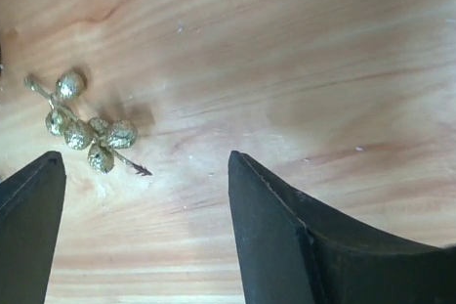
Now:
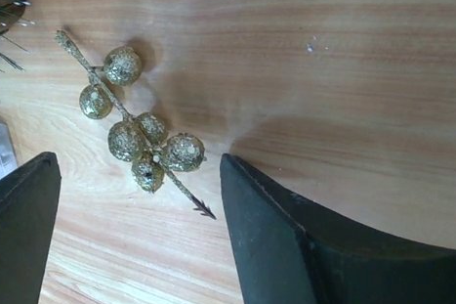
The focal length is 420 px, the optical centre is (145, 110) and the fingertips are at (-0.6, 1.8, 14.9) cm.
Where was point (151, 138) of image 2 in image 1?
[99, 132]
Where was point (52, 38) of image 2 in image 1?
[22, 86]
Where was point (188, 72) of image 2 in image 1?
[115, 77]
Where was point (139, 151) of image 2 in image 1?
[90, 142]
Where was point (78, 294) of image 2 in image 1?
out of view
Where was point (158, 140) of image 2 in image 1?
[104, 132]
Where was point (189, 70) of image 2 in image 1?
[115, 75]
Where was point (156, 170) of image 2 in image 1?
[105, 153]
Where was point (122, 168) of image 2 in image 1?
[91, 179]
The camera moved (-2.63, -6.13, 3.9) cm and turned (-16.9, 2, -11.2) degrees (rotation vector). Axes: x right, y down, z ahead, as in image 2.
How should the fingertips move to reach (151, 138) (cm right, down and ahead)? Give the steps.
Same point in image 1: (99, 132)
Lens distortion: small
Without the rotation = (99, 132) rotated by (16.9, -2, 11.2) degrees = (91, -5)
Parallax in y = -5 - 138 = -143 px
Pixels from centre = -5 - 110 = -115 px
Depth = (focal length · move down - pixels from centre · move ahead) / parallax = (420 · (-6.13) - (-115) · 3.9) / (-143) = (-2574.6 - (-448.5)) / (-143) = -2126.1 / (-143) = 14.9 cm
Right of the camera = (x - centre x) · depth / focal length = (151 - 145) · 14.9 / 420 = 0.2 cm
Down from the camera = (y - centre y) · depth / focal length = (138 - 110) · 14.9 / 420 = 1.0 cm
Offset = (right, down, depth) - fingertips = (0.2, 1.0, 14.9) - (-0.6, 1.8, 14.9) = (0.8, -0.8, 0.0) cm
Would the fingertips close on that exact spot? maybe
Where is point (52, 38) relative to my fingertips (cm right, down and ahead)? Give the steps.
Same point in image 1: (22, 86)
Lens distortion: small
Without the rotation = (22, 86) rotated by (16.9, -2, 11.2) degrees = (17, -72)
Parallax in y = -72 - 38 = -110 px
Pixels from centre = -72 - 110 = -182 px
Depth = (focal length · move down - pixels from centre · move ahead) / parallax = (420 · (-6.13) - (-182) · 3.9) / (-110) = (-2574.6 - (-709.8)) / (-110) = -1864.8 / (-110) = 17.0 cm
Right of the camera = (x - centre x) · depth / focal length = (52 - 145) · 17.0 / 420 = -3.8 cm
Down from the camera = (y - centre y) · depth / focal length = (38 - 110) · 17.0 / 420 = -2.9 cm
Offset = (right, down, depth) - fingertips = (-3.8, -2.9, 17.0) - (-0.6, 1.8, 14.9) = (-3.2, -4.7, 2.1) cm
Would the fingertips close on that exact spot? no
